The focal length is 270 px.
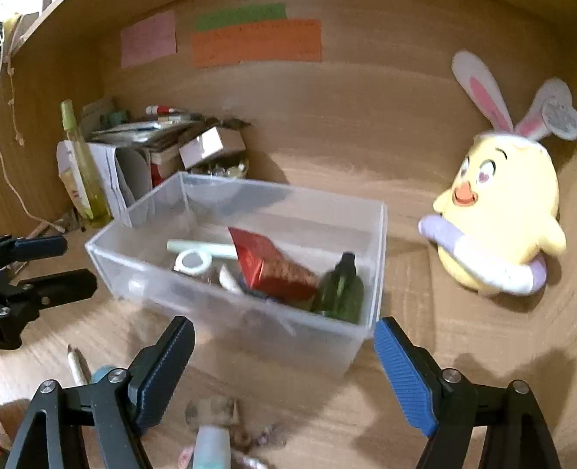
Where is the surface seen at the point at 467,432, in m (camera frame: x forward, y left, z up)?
(0.042, -0.046, -0.049)

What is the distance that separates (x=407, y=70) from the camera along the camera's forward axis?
0.269 m

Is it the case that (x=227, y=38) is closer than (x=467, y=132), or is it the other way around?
(x=467, y=132)

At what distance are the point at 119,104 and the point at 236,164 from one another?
0.328 m

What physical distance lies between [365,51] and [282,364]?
363 mm

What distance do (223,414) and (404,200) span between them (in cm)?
35.4

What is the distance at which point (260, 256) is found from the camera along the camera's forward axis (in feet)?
0.722

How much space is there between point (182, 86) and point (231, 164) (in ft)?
0.574

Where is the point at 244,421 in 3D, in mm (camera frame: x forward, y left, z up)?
(159, 32, -136)

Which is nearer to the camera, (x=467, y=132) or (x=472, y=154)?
(x=472, y=154)

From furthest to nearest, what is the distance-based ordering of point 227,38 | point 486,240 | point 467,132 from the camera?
point 227,38 → point 467,132 → point 486,240

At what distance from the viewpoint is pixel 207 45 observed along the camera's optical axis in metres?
0.327

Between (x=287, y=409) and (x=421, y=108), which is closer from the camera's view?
(x=287, y=409)

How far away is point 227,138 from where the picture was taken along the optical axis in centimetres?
36.1

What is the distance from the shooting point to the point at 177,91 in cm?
38.6

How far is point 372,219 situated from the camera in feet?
0.902

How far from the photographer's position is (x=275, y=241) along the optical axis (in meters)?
0.335

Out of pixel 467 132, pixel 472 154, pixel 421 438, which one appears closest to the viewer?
pixel 421 438

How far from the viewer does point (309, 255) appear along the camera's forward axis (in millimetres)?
312

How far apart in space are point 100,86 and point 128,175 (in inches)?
12.42

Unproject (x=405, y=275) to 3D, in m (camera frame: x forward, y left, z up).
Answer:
(0.283, -0.133, -0.045)

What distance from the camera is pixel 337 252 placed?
1.028ft

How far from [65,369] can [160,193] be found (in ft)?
0.752
